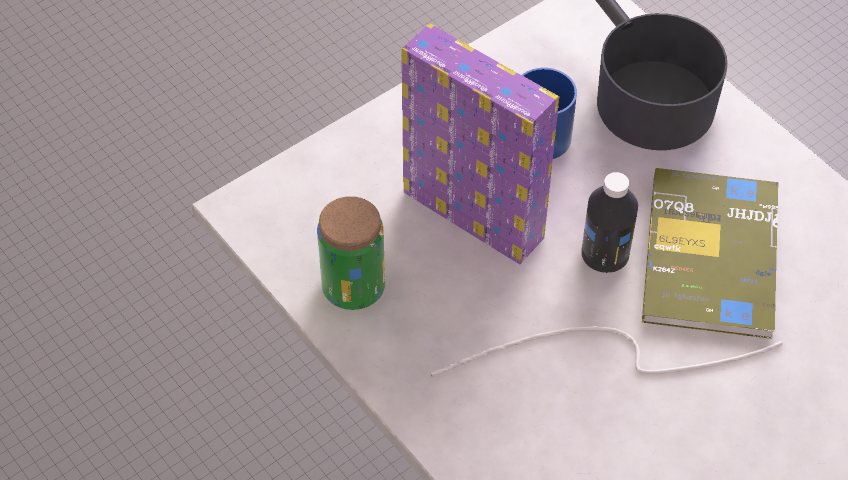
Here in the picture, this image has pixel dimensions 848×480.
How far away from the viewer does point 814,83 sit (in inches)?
124.93

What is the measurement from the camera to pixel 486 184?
6.504 feet

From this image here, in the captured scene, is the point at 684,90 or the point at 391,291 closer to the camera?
the point at 391,291

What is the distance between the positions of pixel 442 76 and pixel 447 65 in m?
0.014

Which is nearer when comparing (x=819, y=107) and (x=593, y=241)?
(x=593, y=241)

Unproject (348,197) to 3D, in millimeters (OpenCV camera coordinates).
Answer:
(-92, -52, 1945)

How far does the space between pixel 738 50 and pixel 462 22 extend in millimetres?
564

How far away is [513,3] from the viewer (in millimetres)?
3304

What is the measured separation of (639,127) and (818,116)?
1.094 m

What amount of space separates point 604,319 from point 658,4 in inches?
56.87

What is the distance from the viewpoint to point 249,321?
111.57 inches

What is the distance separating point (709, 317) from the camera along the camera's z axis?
199.0 cm

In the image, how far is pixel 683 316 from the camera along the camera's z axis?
1.991 meters

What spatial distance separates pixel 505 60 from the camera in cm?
227.2

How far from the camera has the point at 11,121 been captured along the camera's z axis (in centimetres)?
311.0

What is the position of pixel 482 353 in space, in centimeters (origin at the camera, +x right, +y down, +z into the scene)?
(7.3, 14.1, 197.3)

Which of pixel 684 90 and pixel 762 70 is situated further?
pixel 762 70
